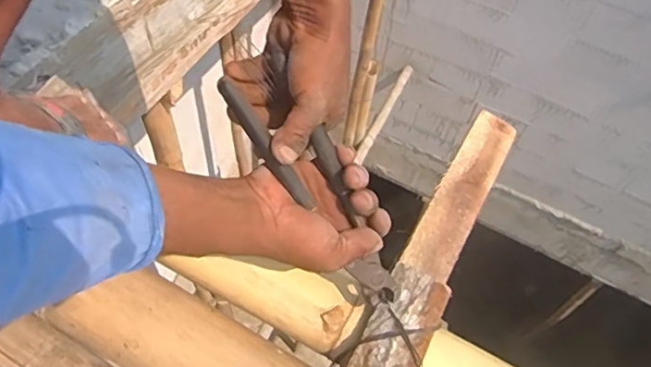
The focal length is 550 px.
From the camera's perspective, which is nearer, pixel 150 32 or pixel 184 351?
pixel 184 351

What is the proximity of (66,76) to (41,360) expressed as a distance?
1.410 ft

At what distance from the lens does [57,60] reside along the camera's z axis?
71.3 centimetres

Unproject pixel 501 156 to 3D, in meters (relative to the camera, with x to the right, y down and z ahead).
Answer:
(0.206, -0.032, 0.659)

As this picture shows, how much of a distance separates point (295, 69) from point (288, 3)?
4.8 cm

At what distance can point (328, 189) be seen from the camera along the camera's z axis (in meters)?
0.457

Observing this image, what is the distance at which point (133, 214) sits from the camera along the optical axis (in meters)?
0.318

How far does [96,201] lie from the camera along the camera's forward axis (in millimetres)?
300

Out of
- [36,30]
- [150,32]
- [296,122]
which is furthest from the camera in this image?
[150,32]

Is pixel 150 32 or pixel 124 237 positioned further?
pixel 150 32

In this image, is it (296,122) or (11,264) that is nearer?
(11,264)

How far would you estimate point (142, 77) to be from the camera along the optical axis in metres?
0.887

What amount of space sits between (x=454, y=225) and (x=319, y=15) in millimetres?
319

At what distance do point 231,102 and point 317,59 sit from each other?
7.0 cm

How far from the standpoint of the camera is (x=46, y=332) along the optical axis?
1.563 feet

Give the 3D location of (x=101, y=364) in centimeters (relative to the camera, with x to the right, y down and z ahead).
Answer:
(-19.2, 15.5, 47.1)

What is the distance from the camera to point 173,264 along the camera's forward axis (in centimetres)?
51.3

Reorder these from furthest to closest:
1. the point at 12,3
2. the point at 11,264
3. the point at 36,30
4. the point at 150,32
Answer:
the point at 150,32, the point at 36,30, the point at 12,3, the point at 11,264

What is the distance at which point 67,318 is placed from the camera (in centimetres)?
46.9

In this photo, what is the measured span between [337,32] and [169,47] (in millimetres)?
604

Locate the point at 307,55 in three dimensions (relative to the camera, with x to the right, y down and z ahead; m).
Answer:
(-0.013, -0.093, 0.399)

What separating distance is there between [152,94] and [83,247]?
27.00 inches

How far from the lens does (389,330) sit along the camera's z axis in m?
0.467
